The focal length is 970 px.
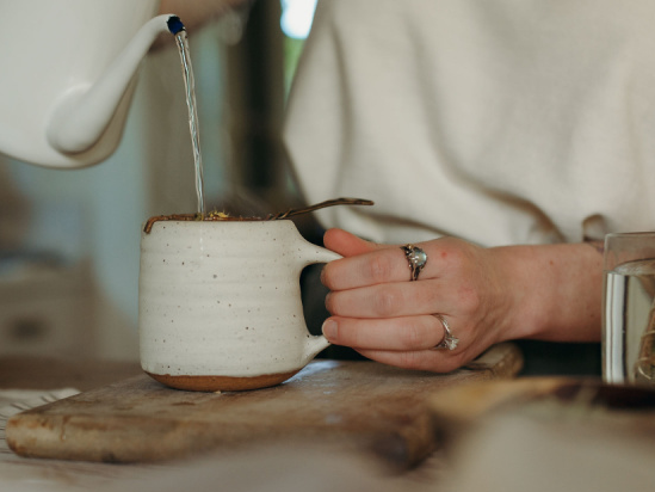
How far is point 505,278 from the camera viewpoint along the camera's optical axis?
824 millimetres

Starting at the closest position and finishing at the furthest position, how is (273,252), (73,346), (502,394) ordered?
(502,394)
(273,252)
(73,346)

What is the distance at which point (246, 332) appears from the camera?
2.20 feet

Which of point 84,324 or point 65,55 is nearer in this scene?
point 65,55

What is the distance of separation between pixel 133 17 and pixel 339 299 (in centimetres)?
29

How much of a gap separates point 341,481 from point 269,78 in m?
3.12

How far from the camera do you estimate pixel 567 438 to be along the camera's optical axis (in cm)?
31

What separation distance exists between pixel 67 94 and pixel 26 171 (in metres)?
2.47

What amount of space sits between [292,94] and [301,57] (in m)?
0.05

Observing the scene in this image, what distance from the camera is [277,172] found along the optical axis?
11.5 feet

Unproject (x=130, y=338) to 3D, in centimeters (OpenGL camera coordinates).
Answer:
(-62, -29, -298)

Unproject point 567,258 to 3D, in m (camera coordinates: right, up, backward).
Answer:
(0.21, -0.01, -0.88)

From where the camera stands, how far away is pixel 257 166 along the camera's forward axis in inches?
135

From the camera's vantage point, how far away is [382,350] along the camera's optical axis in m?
0.72

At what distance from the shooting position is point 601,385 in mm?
487

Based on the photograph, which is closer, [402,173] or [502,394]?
[502,394]

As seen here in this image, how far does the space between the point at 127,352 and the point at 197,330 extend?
2.41 metres

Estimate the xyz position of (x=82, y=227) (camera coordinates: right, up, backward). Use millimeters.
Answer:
(-772, 58, -2987)

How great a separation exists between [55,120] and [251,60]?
104 inches

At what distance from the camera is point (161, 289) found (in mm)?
679

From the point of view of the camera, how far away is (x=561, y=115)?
1.01m

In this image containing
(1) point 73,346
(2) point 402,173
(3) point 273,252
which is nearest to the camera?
(3) point 273,252
